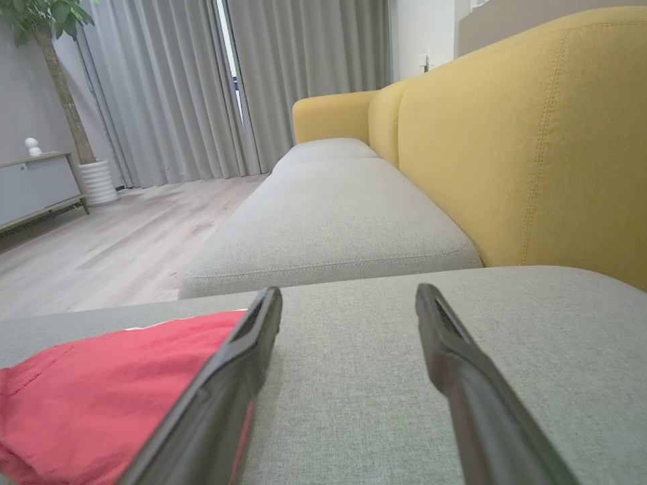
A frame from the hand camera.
- Give the depth of the spot at pixel (178,72) relative to the camera. Use m.
- 3.333 m
- Who is nearer to the camera, the spot at pixel (476,106) or the spot at pixel (323,142)?
- the spot at pixel (476,106)
- how far between the spot at pixel (476,106) and the spot at pixel (290,183)
Use m.
- 0.585 m
- Which has more distance from the camera: the spot at pixel (290,183) or the spot at pixel (581,286)?
- the spot at pixel (290,183)
